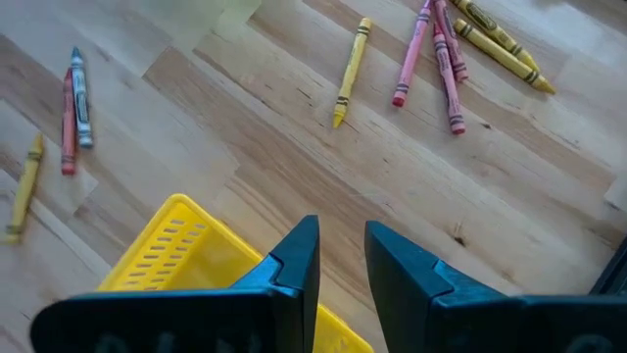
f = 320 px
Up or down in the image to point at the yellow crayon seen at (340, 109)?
Up

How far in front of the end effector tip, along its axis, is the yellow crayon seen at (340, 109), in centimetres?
15.4 cm

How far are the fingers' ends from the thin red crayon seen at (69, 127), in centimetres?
27.7 cm

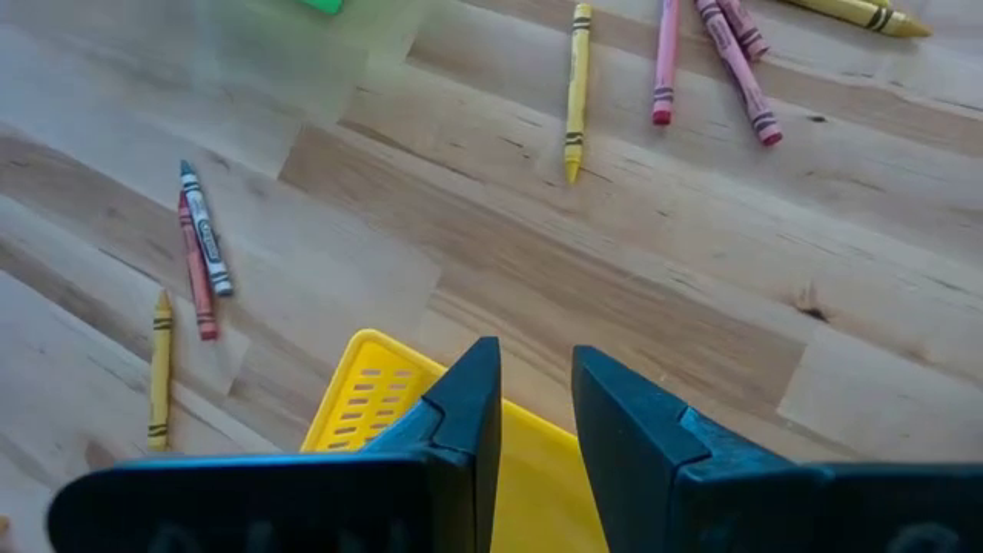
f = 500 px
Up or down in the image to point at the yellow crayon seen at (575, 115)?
Up

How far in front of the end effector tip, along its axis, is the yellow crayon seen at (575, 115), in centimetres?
16.5 cm

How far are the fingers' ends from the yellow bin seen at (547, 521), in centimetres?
15.6 cm

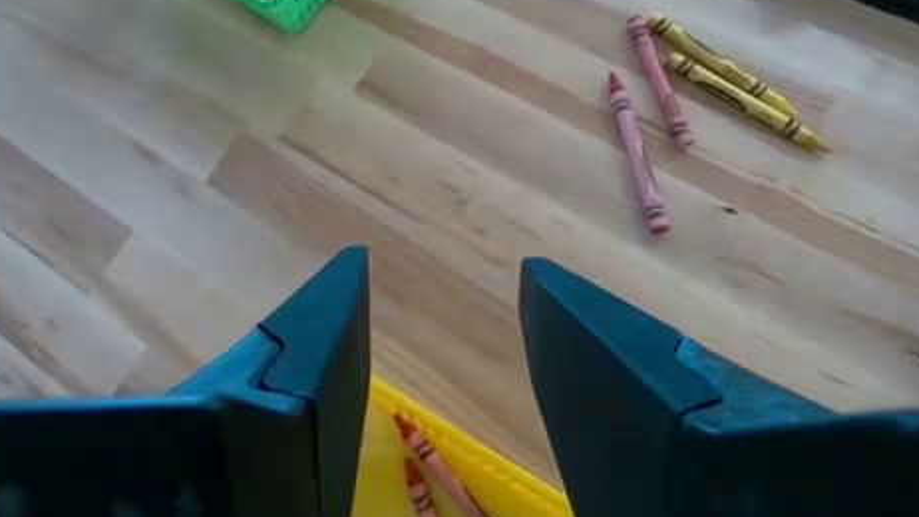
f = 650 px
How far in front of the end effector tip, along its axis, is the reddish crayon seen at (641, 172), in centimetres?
21.7 cm

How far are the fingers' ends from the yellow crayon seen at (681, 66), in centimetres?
29.0 cm

